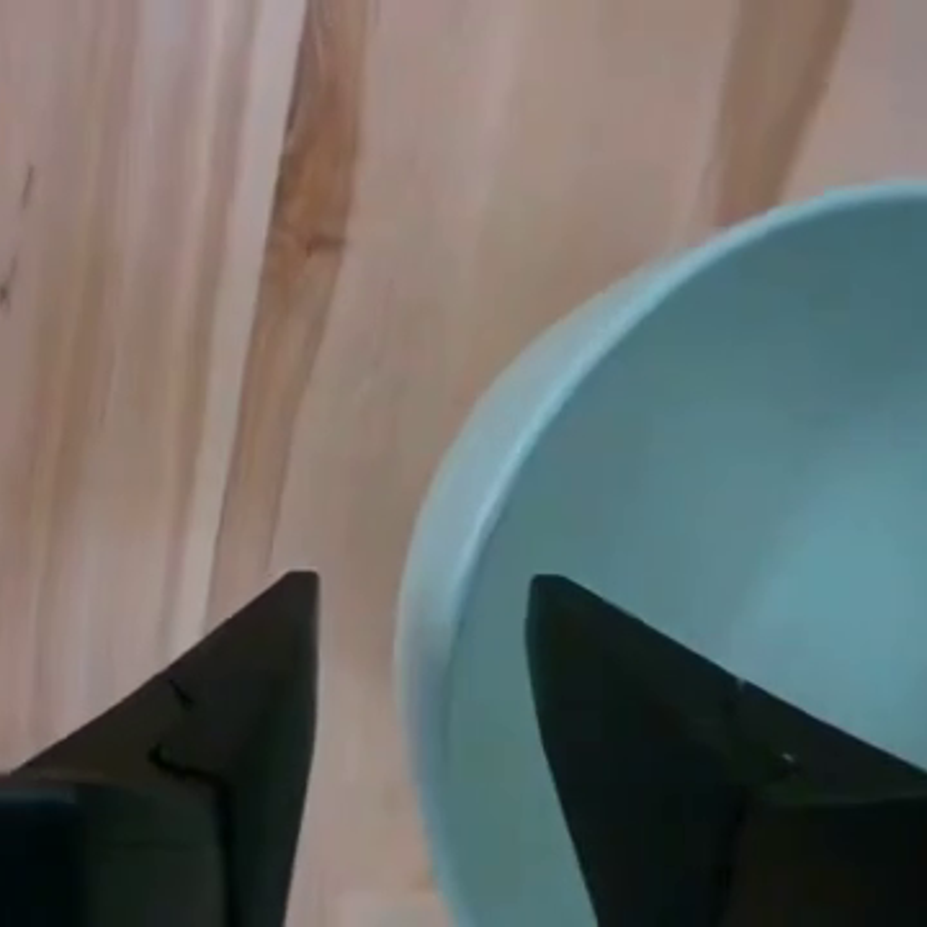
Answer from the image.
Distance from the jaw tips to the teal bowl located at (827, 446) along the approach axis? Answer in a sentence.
The remaining forward travel before the fingers are even with the teal bowl is 6.2 cm.
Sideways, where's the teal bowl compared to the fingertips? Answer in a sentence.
Relative to the jaws, the side-to-side position of the teal bowl is 8.4 cm right.
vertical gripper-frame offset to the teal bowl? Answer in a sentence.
Looking through the wrist camera, the vertical separation between the gripper's forward line and the teal bowl is 0.3 cm up.
